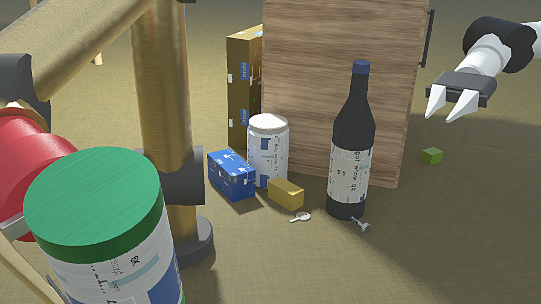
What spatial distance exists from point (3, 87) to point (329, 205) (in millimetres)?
636

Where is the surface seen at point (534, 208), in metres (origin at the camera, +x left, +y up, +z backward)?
(-0.540, -0.115, -0.944)

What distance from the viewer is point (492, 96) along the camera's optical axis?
5.114ft

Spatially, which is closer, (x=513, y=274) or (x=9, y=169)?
(x=9, y=169)

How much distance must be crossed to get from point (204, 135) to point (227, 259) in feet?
1.66

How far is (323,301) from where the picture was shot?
699 millimetres

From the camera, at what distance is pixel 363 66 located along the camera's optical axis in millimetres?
775

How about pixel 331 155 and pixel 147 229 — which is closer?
pixel 147 229

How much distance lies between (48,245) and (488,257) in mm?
769

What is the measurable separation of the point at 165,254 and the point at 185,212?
48.8cm

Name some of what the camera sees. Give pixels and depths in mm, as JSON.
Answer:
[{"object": "box", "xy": [231, 175], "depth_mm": 911}, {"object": "block", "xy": [432, 155], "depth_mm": 1089}, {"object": "key", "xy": [301, 216], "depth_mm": 891}, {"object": "bottle", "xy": [351, 149], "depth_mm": 820}]

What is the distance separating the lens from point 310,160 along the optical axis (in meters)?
1.03

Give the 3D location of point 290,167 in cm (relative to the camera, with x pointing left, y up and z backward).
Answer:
(-4.6, -3.5, -105.4)

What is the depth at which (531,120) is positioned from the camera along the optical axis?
137.3 centimetres

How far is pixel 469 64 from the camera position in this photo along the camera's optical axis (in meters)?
0.69

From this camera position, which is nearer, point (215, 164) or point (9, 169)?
point (9, 169)

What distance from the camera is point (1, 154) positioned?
32.9 cm

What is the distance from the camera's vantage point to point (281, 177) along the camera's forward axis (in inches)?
37.62
